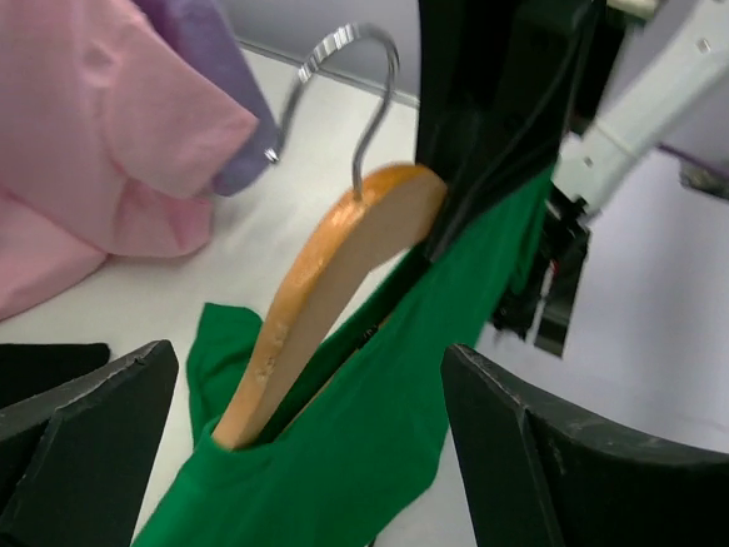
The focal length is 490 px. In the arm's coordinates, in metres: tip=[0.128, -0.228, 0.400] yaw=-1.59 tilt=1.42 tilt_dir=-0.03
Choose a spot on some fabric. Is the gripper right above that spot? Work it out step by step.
Fabric: pixel (190, 20)
Going straight down, the gripper lands at: (300, 432)
Error right in the image: about -0.104 m
Error up in the image: about 0.347 m
Image right, in the arm's axes = (cos(yaw), sin(yaw)) = (cos(-1.59), sin(-1.59)) = (-0.019, -1.000)
Image up, in the arm's axes = (-sin(yaw), cos(yaw)) = (1.000, -0.019)
Move = error right * image right + error up * image up = -0.104 * (-0.019, -1.000) + 0.347 * (1.000, -0.019) = (0.349, 0.097) m
Target = tip + move = (0.128, -0.228) + (0.349, 0.097) = (0.477, -0.131) m
Length of the move = sqrt(0.349^2 + 0.097^2) = 0.362 m
Lined up (within 0.02 m)? 0.362 >= 0.02, so no
